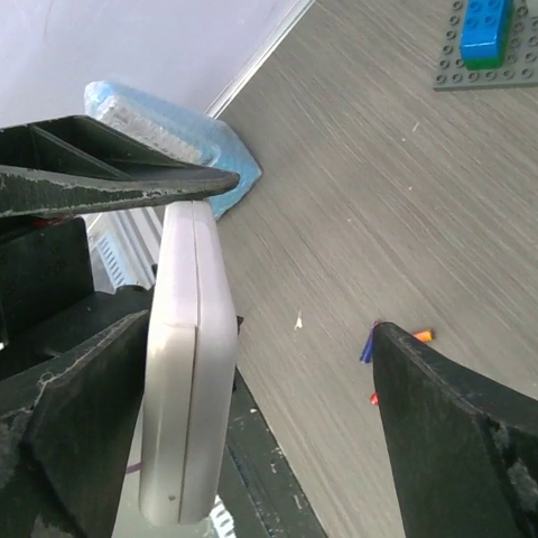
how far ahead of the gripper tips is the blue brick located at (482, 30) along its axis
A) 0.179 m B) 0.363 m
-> B)
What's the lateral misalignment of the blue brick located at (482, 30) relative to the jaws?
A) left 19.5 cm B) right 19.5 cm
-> B)
